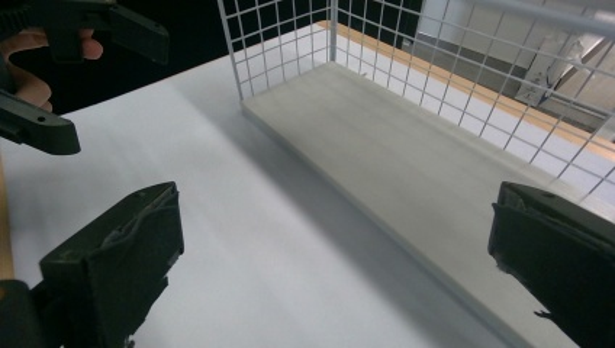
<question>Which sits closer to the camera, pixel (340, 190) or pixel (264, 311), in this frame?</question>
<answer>Closer: pixel (264, 311)</answer>
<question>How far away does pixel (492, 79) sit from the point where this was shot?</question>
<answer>Close to 154.9 centimeters.</answer>
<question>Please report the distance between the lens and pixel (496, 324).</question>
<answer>Close to 20.9 centimeters.</answer>
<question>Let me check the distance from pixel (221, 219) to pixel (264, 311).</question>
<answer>9.6 centimeters</answer>
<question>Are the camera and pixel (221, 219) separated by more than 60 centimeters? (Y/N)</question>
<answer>N</answer>
